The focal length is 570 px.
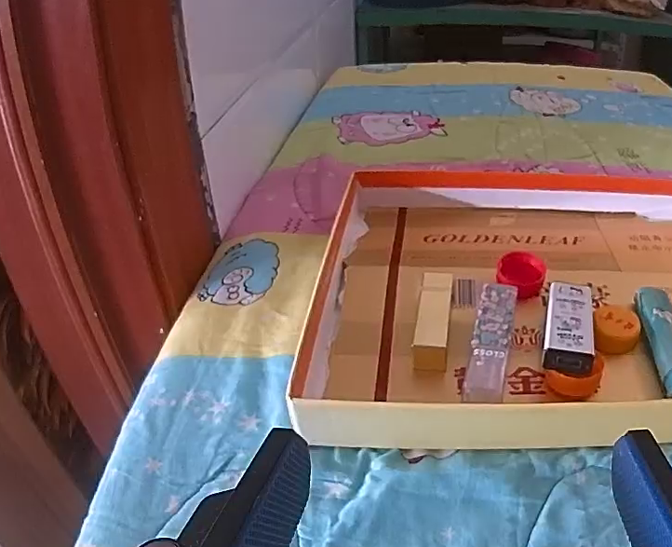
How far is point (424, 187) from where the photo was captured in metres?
0.422

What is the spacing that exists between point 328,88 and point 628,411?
61.7cm

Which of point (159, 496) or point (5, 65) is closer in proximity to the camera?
point (159, 496)

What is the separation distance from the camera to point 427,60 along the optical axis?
194.0cm

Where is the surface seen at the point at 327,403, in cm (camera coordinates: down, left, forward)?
(5.5, 0.5, 24.4)

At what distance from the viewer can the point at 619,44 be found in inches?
80.81

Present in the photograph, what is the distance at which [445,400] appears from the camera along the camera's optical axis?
0.913 feet

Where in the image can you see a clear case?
[488,342]

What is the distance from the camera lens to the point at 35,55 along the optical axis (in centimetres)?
28.1

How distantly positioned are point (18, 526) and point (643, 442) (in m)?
0.815

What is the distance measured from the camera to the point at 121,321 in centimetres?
38.4

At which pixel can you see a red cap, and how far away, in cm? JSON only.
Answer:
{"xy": [523, 272], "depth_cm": 34.0}

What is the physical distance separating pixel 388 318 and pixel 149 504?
168 millimetres

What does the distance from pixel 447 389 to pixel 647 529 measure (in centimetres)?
20.1

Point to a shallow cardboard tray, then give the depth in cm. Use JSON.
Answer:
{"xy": [570, 421], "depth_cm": 22.9}

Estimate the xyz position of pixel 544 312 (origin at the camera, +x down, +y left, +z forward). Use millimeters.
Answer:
(23, -120, 318)

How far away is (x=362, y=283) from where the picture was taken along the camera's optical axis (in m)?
0.355

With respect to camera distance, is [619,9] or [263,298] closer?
[263,298]

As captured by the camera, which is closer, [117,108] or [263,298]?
[117,108]

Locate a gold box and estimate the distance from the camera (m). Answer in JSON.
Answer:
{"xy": [432, 323], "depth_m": 0.298}

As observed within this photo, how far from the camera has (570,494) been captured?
223 mm
